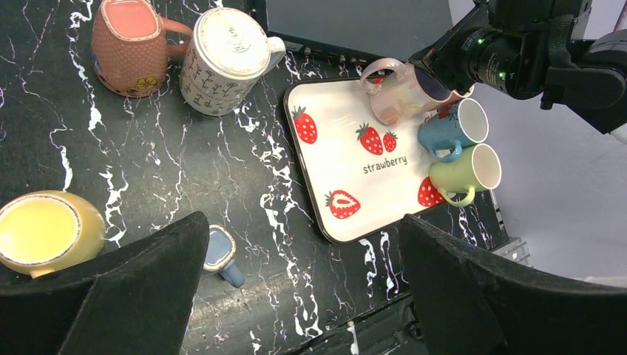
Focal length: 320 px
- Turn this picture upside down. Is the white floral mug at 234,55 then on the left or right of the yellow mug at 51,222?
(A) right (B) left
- B
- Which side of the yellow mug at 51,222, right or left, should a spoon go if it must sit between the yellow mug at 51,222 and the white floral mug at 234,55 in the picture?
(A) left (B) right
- B
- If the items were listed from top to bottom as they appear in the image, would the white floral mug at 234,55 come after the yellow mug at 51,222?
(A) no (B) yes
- A
